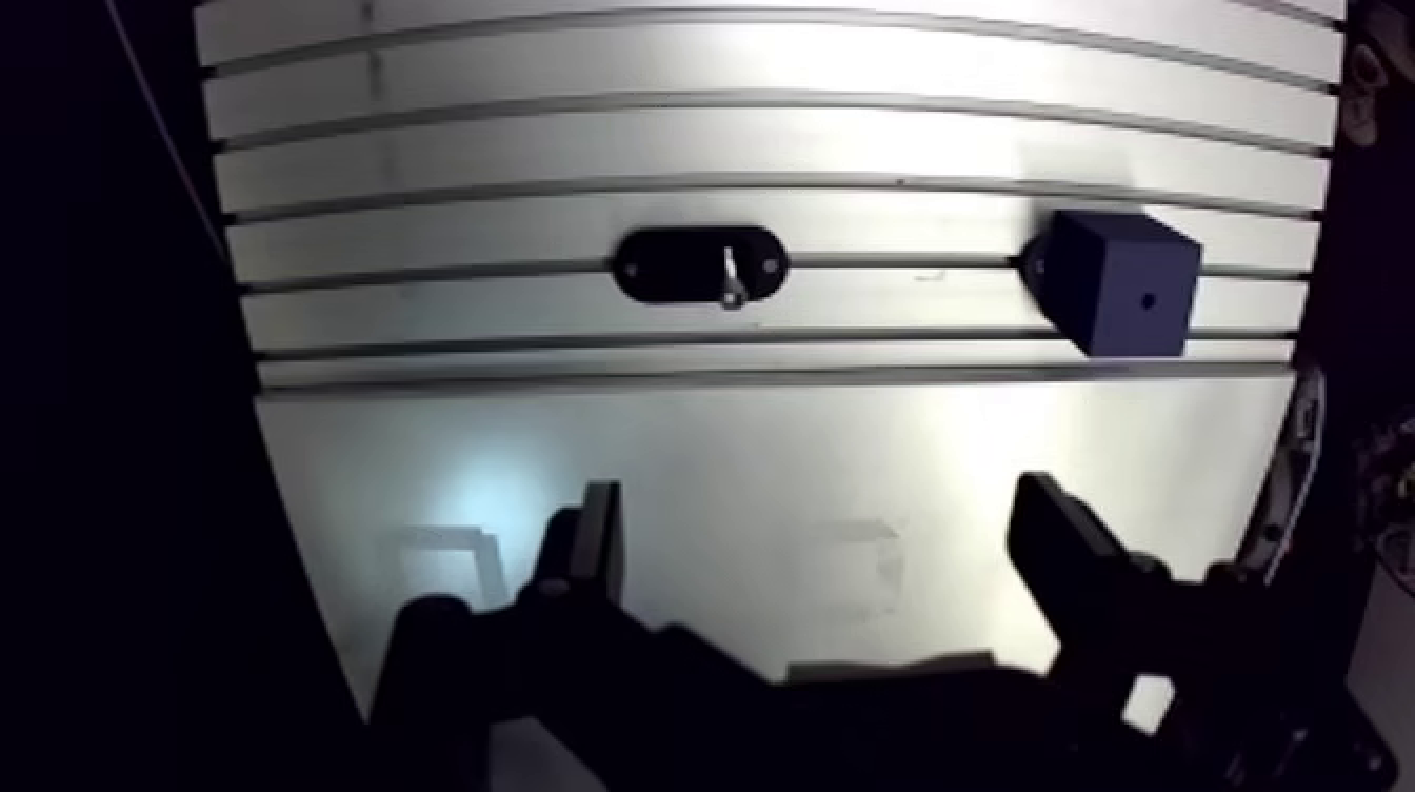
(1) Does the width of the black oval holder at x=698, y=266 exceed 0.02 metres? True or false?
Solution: True
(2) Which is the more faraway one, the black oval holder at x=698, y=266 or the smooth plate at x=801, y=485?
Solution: The more distant is the smooth plate.
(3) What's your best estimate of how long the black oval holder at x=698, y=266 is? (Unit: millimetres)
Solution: 107 millimetres end to end.
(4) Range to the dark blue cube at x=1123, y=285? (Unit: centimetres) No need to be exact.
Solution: The depth is 42 centimetres.
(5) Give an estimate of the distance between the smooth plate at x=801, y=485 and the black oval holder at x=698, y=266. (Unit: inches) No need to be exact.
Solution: Roughly 7 inches.
